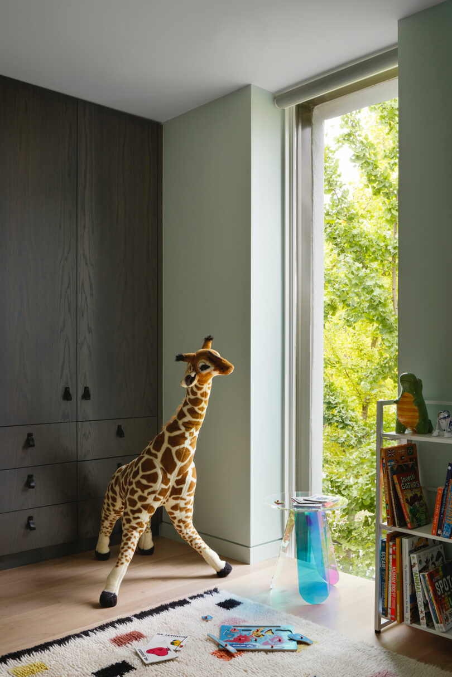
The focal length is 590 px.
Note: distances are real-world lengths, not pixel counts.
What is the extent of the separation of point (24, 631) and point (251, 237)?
6.66 feet

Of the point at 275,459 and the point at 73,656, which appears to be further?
the point at 275,459

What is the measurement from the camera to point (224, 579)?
2.79 metres

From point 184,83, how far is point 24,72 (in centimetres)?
79

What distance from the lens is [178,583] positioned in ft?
8.95

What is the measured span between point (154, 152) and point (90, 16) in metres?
1.18

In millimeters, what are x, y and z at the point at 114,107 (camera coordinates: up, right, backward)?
(1302, -626, -3338)

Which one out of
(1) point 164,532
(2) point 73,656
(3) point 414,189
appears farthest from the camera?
(1) point 164,532

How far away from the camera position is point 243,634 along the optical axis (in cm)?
219

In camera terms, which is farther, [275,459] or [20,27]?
[275,459]

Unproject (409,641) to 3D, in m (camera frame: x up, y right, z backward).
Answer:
(-1.11, 0.67, -2.17)

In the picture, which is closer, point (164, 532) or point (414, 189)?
point (414, 189)

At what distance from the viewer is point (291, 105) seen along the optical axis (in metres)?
3.09

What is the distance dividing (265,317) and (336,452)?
0.80 meters

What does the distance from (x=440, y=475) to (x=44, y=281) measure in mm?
2105

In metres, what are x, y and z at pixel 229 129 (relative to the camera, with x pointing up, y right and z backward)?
(1.12, 0.02, -3.18)

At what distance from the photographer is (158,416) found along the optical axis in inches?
140

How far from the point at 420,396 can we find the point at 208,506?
151cm

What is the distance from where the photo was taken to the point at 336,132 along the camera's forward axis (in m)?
3.12

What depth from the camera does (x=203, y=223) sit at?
3.31 metres

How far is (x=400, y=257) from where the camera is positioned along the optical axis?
245cm

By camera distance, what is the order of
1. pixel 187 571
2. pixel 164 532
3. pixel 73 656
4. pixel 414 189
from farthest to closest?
pixel 164 532 > pixel 187 571 > pixel 414 189 > pixel 73 656

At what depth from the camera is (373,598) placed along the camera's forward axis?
8.41 ft
